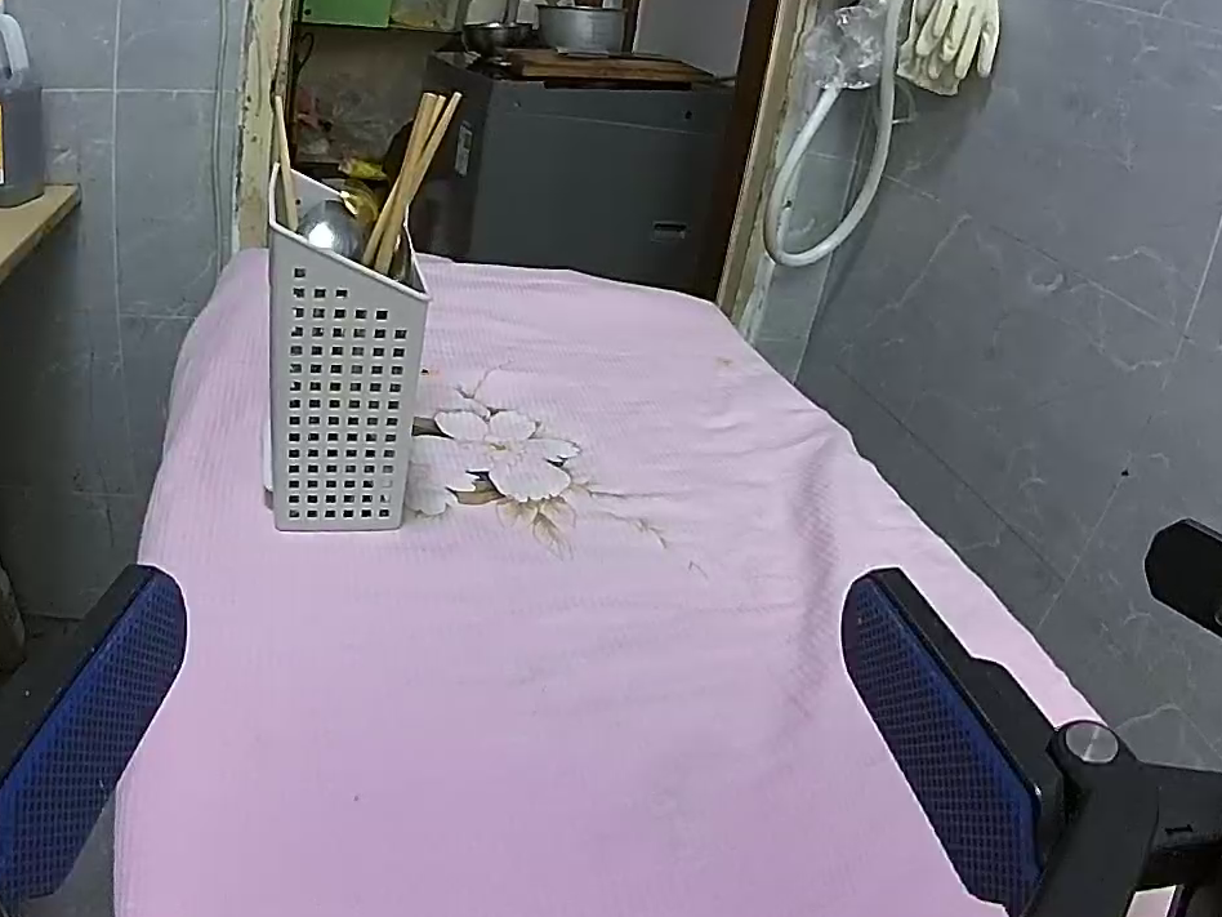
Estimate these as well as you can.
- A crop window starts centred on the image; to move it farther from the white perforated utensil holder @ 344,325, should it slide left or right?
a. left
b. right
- b.
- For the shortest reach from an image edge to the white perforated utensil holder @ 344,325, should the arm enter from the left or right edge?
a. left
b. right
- a.
